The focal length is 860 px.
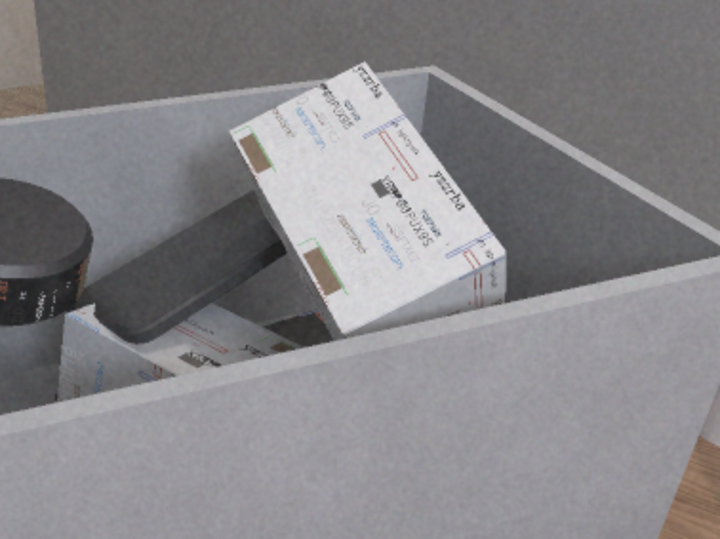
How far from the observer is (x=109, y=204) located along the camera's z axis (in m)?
0.501

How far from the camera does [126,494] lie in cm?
28.3

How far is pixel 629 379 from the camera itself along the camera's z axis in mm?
381

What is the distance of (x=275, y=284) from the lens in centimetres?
59.0

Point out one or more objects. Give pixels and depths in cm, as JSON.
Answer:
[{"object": "phone", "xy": [185, 273], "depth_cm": 41.4}, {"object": "box", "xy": [368, 210], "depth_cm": 36.4}]

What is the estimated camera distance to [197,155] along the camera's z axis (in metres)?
0.513

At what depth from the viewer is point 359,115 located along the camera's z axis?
1.280 ft

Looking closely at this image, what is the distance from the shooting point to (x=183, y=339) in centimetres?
39.3

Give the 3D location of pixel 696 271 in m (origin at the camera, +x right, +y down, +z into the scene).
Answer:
(0.132, 0.001, 0.368)

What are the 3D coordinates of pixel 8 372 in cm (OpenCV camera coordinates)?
(-22.5, 6.6, 52.4)

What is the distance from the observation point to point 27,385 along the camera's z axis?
0.517m
